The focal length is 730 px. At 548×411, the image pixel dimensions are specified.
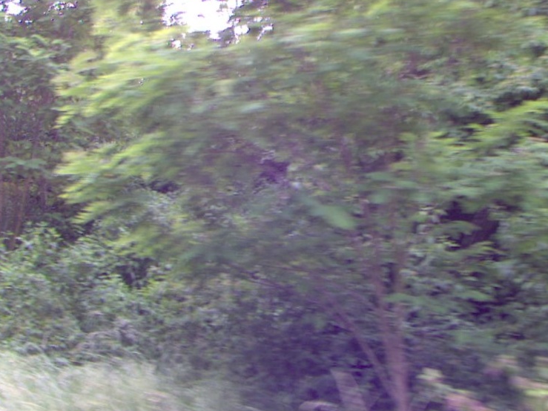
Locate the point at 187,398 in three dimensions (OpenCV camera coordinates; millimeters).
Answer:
(-692, 1480, 5734)

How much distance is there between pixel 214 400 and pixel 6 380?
1.55 metres

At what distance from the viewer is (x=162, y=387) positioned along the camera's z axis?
19.9ft

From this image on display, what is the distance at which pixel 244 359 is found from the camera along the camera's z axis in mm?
6655

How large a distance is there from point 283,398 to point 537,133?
2.75m

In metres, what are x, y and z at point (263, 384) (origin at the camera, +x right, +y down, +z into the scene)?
(-0.09, 1.56, 6.49)

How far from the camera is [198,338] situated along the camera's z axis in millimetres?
7880

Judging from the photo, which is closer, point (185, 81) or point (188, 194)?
point (185, 81)

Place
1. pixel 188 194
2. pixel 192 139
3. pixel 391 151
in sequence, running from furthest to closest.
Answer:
pixel 188 194 → pixel 192 139 → pixel 391 151

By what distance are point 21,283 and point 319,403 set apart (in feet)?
10.6

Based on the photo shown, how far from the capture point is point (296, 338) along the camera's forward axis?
20.8 feet

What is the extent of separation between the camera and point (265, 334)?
6.35 metres

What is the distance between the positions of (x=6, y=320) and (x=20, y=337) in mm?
201

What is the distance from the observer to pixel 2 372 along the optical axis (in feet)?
17.8

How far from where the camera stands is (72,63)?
15.3 ft

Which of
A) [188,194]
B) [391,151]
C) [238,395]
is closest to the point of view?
[391,151]

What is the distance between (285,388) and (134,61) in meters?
3.89

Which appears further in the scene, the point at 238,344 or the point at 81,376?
the point at 238,344

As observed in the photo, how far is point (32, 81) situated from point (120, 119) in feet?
14.4

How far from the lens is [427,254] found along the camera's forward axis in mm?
6694

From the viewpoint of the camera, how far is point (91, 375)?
221 inches

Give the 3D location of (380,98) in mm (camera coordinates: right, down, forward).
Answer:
(492, -470, 3470)

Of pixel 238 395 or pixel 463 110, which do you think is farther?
pixel 238 395
